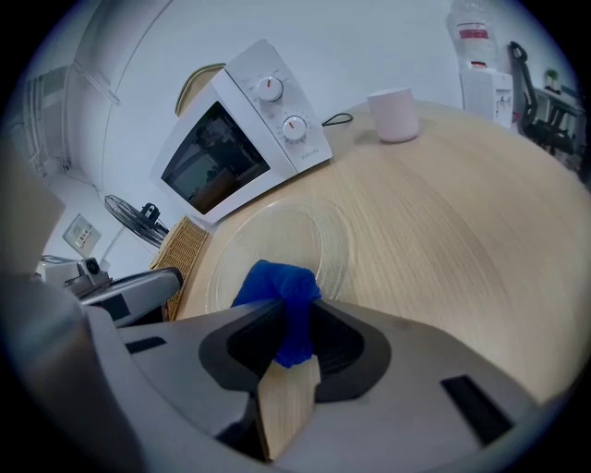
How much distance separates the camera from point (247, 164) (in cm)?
27.1

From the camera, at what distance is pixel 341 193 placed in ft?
0.656

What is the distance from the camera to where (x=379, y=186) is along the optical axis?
0.169 metres

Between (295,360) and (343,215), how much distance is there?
0.164 meters

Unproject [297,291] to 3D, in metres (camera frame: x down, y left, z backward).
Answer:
(0.046, -0.001, -0.106)

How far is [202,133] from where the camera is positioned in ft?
0.696

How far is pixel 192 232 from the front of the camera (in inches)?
14.83

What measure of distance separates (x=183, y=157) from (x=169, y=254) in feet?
0.812

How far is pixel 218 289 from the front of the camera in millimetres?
214

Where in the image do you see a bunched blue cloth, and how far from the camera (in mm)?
(276, 283), 111 mm

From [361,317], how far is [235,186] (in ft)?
1.126

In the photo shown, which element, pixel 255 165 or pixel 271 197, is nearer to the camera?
pixel 255 165

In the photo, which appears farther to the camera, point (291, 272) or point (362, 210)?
point (362, 210)

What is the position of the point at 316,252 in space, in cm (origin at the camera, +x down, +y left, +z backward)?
(2.3, -2.2, -16.0)

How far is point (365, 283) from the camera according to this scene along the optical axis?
0.112 m

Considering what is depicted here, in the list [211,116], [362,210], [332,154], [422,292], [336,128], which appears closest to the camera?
[422,292]

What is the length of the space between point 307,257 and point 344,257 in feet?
0.143

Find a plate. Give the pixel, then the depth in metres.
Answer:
[276, 235], 0.219 metres

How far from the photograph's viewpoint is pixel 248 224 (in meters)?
0.292
